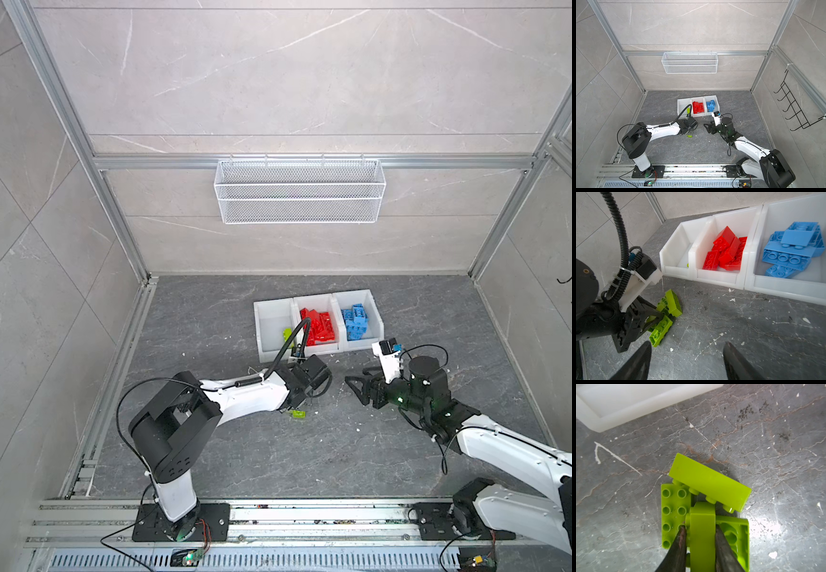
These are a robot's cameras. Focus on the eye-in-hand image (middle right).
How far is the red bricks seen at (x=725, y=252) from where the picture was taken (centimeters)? 26.0
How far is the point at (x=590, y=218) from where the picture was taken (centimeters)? 44.2
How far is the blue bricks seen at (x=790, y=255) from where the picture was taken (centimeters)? 20.3
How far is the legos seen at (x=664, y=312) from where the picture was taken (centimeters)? 26.1
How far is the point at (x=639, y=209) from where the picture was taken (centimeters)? 60.8
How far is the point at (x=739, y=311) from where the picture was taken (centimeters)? 22.5
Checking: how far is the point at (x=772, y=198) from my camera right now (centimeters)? 40.0
